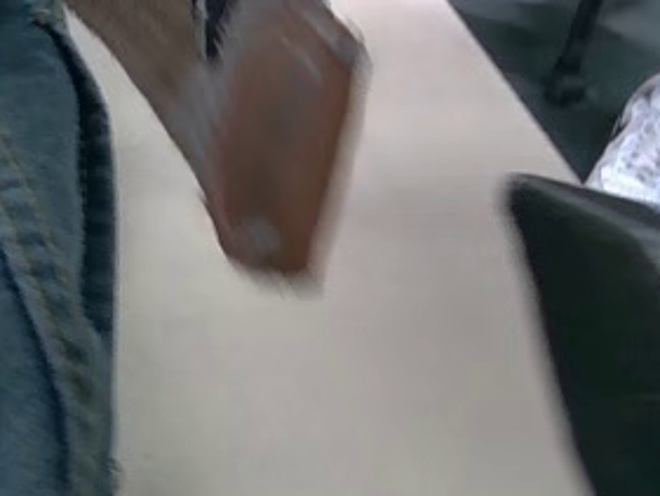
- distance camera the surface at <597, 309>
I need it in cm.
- 8.6 centimetres
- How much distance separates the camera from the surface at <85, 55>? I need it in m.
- 0.258 metres
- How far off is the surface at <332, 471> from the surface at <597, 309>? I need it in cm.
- 12.7 centimetres
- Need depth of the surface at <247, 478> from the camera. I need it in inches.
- 7.8 inches
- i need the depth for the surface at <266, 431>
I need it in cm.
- 20.6 centimetres
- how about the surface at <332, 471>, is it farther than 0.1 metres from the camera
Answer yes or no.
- yes
